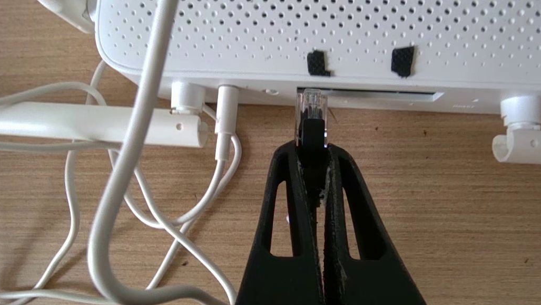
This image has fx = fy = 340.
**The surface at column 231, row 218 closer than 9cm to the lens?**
nope

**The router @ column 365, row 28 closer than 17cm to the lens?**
yep

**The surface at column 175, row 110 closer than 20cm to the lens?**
yep

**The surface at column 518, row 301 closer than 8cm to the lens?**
nope

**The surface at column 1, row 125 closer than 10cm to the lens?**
nope

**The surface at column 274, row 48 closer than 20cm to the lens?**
yep

